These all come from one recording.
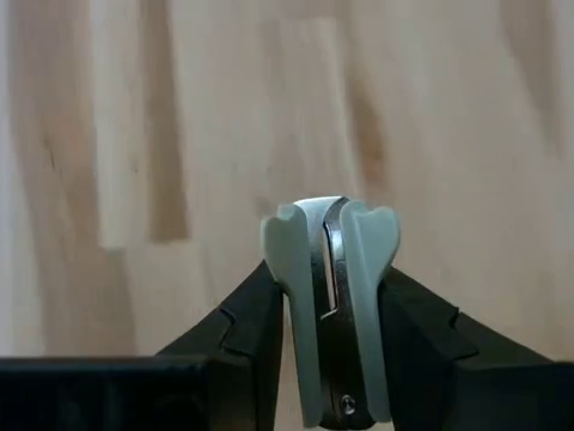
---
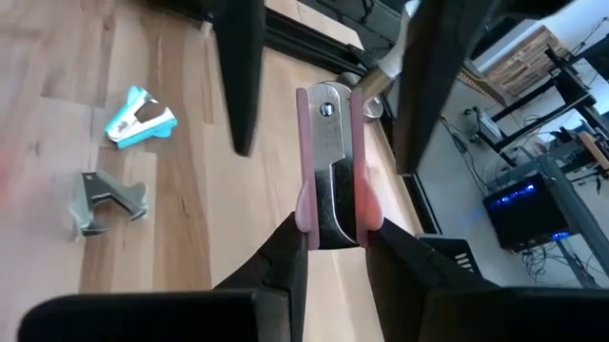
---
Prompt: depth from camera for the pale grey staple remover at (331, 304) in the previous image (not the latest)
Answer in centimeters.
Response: Maybe 8.7 cm.

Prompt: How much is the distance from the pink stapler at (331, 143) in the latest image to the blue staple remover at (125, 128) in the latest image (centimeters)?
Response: Approximately 23.2 cm.

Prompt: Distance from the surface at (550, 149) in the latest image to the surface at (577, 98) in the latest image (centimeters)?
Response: That's roughly 49.0 cm.

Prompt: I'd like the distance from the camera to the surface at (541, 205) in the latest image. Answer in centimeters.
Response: Looks like 235.8 cm.

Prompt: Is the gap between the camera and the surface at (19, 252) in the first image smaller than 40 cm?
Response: Yes

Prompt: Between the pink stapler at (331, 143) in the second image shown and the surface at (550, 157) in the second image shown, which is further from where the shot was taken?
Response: That would be the surface at (550, 157) in the second image shown.

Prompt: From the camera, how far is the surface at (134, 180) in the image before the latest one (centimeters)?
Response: The depth is 19.6 cm.

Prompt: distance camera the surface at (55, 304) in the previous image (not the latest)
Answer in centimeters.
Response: It's about 18.6 cm away.

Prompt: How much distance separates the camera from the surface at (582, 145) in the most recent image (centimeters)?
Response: About 253.5 cm.

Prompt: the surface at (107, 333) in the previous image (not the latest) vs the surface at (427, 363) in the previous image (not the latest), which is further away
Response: Farther: the surface at (107, 333) in the previous image (not the latest)

